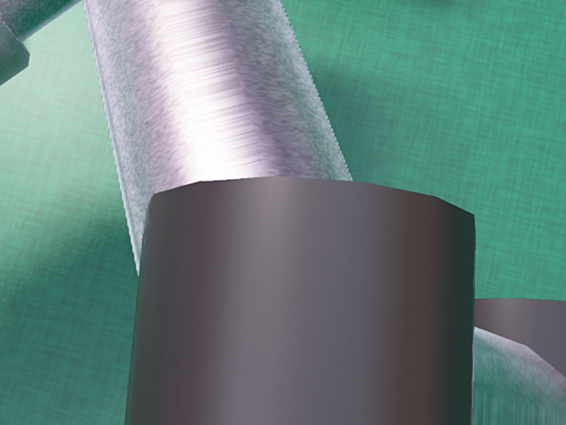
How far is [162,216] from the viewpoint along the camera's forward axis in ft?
0.651

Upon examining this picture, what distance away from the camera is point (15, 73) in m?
0.339

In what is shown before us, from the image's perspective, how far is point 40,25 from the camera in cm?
33.9

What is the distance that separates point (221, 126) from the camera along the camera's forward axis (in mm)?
223

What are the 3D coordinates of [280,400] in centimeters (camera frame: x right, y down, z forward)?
(0.0, 3.3, 17.4)

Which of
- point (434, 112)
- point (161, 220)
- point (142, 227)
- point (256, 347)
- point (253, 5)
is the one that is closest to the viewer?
point (256, 347)

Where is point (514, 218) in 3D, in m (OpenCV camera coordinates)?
(0.112, 0.003, 0.477)

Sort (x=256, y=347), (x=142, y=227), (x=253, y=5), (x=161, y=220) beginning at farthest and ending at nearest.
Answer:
(x=253, y=5), (x=142, y=227), (x=161, y=220), (x=256, y=347)

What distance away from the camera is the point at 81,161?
1.582ft

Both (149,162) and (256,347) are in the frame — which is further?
(149,162)

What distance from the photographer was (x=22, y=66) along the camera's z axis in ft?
1.104

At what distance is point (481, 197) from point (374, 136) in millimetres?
60

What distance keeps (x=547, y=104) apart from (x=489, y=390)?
29.1 centimetres

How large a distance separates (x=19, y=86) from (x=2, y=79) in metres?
0.162

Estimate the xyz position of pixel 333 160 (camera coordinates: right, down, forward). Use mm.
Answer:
(12, -12, 229)

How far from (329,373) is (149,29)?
112mm

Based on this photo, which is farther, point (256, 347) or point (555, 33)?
point (555, 33)

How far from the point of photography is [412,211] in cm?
18.7

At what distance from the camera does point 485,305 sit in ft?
1.002

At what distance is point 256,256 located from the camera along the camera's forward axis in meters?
0.181

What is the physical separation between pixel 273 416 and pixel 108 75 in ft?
0.386

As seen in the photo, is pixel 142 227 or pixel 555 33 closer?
pixel 142 227

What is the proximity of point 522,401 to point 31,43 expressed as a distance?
338mm
